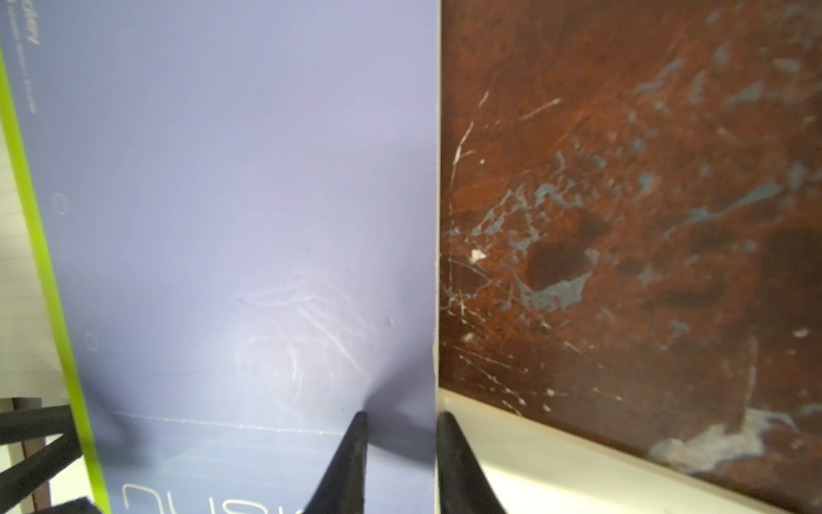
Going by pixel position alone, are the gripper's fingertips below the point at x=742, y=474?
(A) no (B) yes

(A)

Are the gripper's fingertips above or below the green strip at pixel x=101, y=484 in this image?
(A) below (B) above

(B)

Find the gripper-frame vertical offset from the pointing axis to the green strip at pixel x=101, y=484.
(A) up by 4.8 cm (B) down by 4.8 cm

(B)

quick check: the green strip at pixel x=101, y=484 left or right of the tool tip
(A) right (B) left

(B)

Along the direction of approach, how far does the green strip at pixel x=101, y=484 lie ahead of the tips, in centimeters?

0.6 cm

